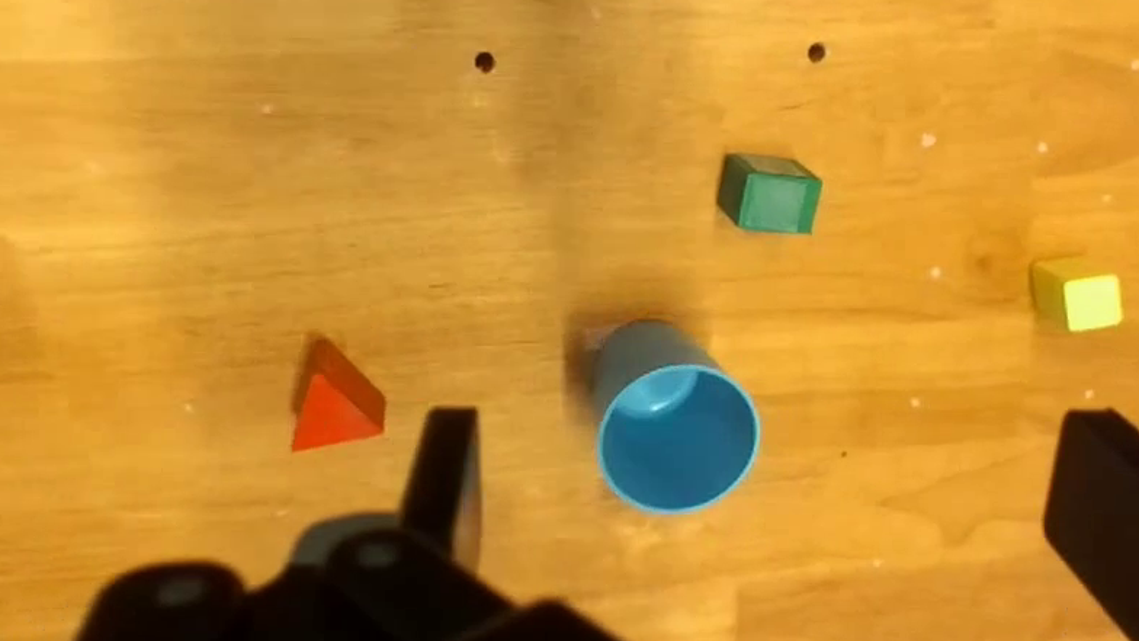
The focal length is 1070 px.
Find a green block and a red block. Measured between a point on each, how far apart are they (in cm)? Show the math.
Green block: pixel (772, 196), depth ≈ 52.6 cm
Red block: pixel (339, 398), depth ≈ 53.8 cm
Gap across the image ≈ 23.8 cm
Depth gap = 53.8 - 52.6 = 1.2 cm
Distance = √(gap across the image² + depth gap²) = √(23.8² + 1.2²) = 23.8 cm
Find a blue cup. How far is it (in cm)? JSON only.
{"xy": [680, 439], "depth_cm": 58.6}
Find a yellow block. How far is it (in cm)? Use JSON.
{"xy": [1078, 295], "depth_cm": 58.0}
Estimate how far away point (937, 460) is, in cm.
63.8
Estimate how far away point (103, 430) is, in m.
0.571
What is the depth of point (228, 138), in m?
0.520
